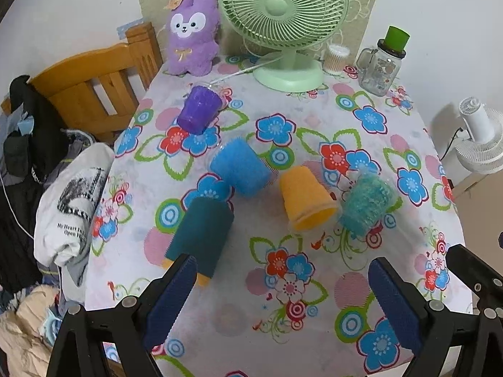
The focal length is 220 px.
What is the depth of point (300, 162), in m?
0.377
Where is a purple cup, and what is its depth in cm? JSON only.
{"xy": [202, 106], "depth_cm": 34.9}
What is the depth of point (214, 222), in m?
0.270
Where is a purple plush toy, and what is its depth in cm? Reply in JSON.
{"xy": [192, 24], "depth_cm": 35.8}
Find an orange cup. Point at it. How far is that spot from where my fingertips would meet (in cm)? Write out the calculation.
Where the fingertips would meet: at (280, 251), depth ≈ 13.1 cm
Orange cup: at (310, 206), depth ≈ 26.5 cm
Forward = object depth − fingertip depth = 26.5 − 13.1 = 13.4 cm
Right of the fingertips ≈ 3.5 cm
Down from the fingertips ≈ -1.9 cm
Total distance = √(forward² + right² + down²) = √(13.4² + 3.5² + (-1.9)²) = 14.0 cm
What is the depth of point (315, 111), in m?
0.439
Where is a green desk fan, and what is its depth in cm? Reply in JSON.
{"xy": [296, 10], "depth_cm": 25.2}
